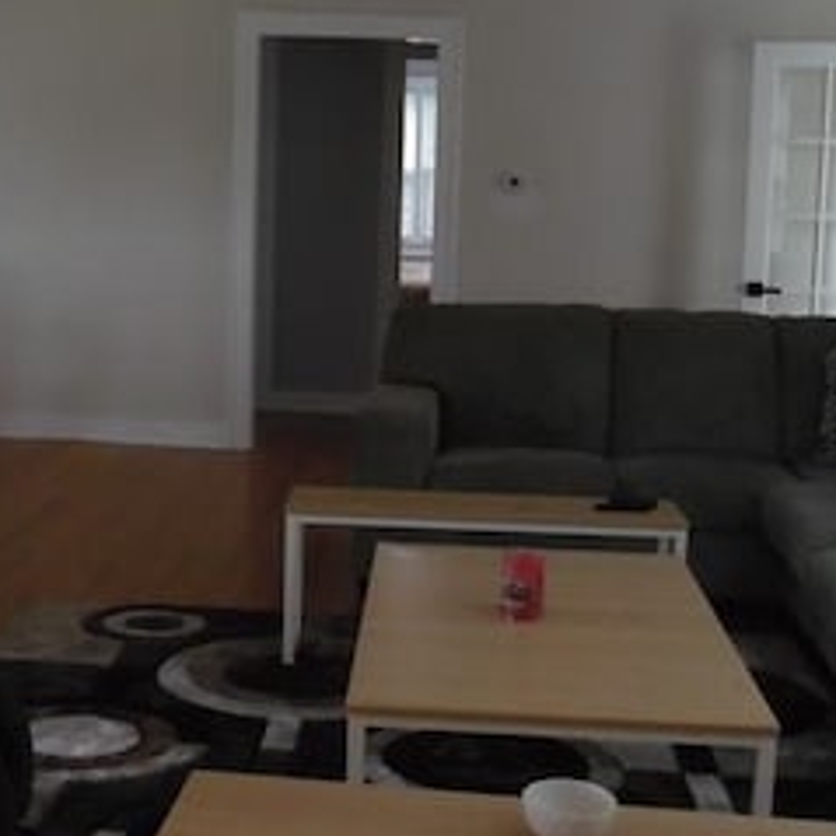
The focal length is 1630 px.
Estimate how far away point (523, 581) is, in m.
3.305
